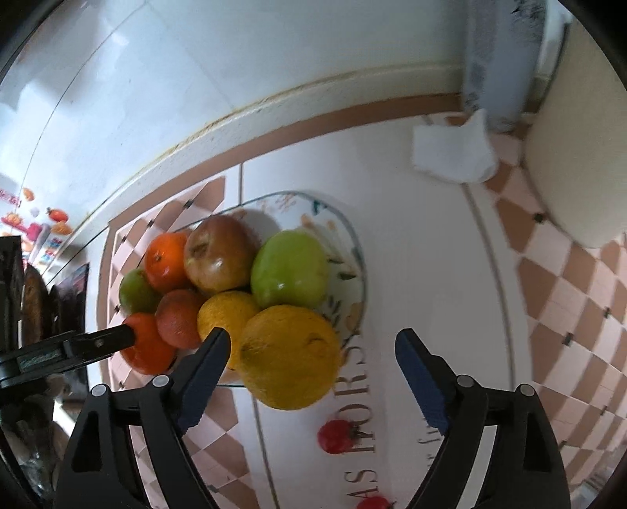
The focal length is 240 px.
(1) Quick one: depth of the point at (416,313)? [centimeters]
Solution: Approximately 17.2 cm.
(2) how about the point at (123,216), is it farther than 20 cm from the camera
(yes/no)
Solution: Yes.
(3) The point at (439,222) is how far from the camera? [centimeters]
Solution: 18.4 cm or so.
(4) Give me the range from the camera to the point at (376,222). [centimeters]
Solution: It's roughly 20.0 cm from the lens.
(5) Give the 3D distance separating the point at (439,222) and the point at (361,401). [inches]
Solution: Somewhere around 6.3 in.
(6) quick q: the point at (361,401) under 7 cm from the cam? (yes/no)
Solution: No.
